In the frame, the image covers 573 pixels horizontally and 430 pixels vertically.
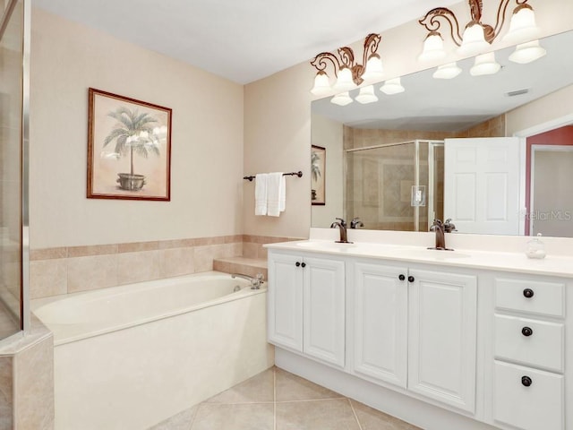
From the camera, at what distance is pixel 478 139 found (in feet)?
6.51

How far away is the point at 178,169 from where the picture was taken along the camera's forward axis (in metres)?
2.84

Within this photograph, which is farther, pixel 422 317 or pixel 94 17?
pixel 94 17

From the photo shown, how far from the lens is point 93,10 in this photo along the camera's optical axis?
6.95 feet

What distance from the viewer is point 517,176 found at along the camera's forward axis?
1.85m

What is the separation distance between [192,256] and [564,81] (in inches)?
110

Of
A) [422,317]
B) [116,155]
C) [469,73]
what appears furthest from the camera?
[116,155]

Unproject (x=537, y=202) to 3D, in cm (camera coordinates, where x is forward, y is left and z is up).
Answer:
(179, -135, 7)

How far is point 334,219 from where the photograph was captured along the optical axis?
104 inches

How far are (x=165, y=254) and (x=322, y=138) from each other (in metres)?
1.61

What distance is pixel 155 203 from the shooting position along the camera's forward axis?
269cm

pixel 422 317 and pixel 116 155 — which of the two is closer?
pixel 422 317

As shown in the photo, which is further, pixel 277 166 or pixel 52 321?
pixel 277 166

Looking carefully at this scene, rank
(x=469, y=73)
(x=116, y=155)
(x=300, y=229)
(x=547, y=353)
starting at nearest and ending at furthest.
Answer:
(x=547, y=353) < (x=469, y=73) < (x=116, y=155) < (x=300, y=229)

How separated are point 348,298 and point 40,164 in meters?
2.09

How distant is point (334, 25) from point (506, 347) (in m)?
2.15

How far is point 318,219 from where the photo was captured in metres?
2.75

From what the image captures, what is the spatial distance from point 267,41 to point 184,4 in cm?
66

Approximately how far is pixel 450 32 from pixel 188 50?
6.24ft

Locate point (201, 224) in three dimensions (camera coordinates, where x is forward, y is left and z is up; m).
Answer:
(3.03, 0.77, -0.09)

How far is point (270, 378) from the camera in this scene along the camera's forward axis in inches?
91.2

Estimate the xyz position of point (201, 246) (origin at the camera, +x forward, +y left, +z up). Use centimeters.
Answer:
(302, 77, -29)

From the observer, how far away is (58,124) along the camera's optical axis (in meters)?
2.18
